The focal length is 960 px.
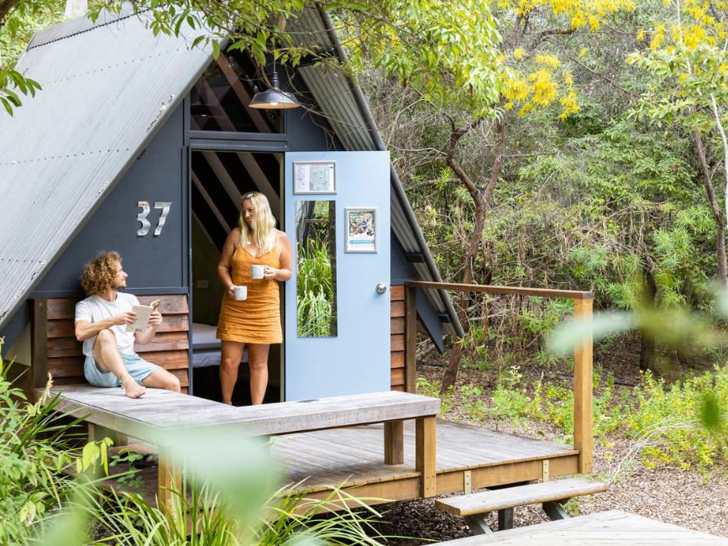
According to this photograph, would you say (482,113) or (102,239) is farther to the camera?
(482,113)

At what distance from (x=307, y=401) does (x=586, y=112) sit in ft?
25.4

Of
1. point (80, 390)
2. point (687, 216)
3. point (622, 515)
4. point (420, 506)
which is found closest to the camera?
point (622, 515)

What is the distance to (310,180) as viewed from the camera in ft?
22.3

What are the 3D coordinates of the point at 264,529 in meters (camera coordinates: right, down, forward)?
(-0.43, 1.13, 4.27)

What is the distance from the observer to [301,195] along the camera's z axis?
22.4 feet

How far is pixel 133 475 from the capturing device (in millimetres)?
4959

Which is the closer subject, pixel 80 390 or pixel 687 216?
pixel 80 390

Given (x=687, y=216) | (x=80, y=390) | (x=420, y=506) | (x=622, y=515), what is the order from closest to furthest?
(x=622, y=515), (x=80, y=390), (x=420, y=506), (x=687, y=216)

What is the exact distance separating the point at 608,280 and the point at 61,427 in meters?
7.46

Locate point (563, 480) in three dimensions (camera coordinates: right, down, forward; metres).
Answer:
(1.24, 1.29, 5.94)

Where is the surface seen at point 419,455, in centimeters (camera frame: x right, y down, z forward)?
(31, 101, 531)

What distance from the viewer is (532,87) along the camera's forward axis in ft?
31.9

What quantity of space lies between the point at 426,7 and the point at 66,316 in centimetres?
318

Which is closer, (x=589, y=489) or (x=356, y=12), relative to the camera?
(x=589, y=489)

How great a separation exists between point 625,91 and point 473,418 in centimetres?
473

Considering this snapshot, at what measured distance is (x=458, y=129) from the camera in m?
10.0

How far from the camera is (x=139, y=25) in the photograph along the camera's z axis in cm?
757

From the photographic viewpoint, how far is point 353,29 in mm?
9131

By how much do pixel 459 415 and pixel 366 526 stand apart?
343 cm

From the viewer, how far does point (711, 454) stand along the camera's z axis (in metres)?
7.69

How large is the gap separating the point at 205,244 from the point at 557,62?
4005mm

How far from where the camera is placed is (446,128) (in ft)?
37.0
